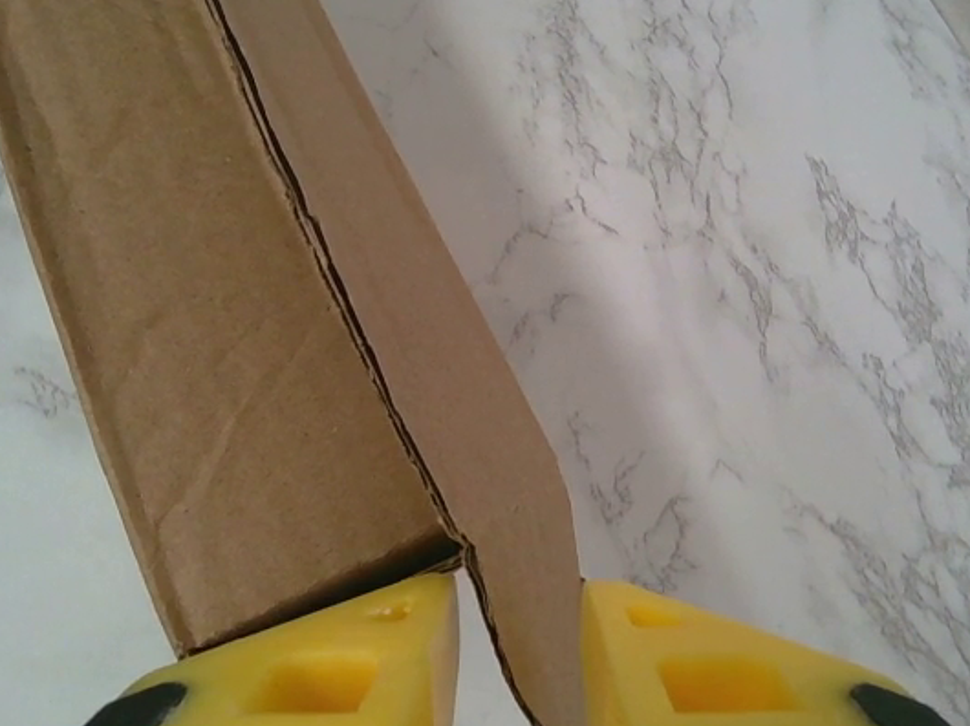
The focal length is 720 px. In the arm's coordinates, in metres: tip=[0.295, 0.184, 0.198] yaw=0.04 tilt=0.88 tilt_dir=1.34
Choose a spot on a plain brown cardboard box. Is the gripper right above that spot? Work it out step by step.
Plain brown cardboard box: pixel (255, 452)
Going straight down, the gripper lands at: (369, 631)
Error right in the image ~ -0.036 m
Error up in the image ~ 0.020 m
Image right, in the arm's axes = (cos(yaw), sin(yaw)) = (cos(0.04), sin(0.04)) = (0.999, 0.040)
Image up, in the arm's axes = (-sin(yaw), cos(yaw)) = (-0.040, 0.999)
Move = error right * image right + error up * image up = -0.036 * (0.999, 0.040) + 0.020 * (-0.040, 0.999) = (-0.037, 0.019) m
New position = tip + move = (0.295, 0.184) + (-0.037, 0.019) = (0.258, 0.203) m
Length of the move = sqrt((-0.037)**2 + 0.019**2) = 0.042 m
Lined up (within 0.02 m)? 0.042 >= 0.02, so no
